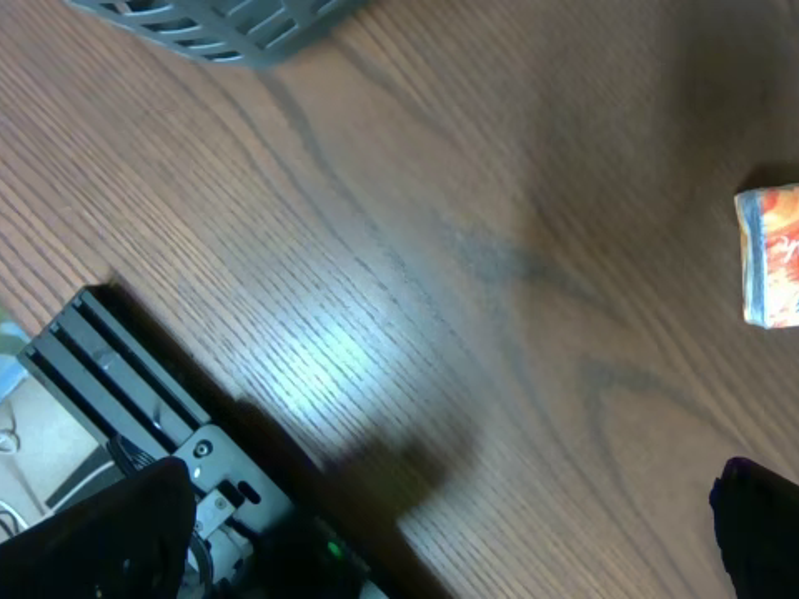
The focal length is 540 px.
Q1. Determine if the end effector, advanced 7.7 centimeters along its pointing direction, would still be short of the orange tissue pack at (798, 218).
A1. Yes.

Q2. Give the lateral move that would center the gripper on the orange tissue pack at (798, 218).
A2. Probably 177 millimeters right.

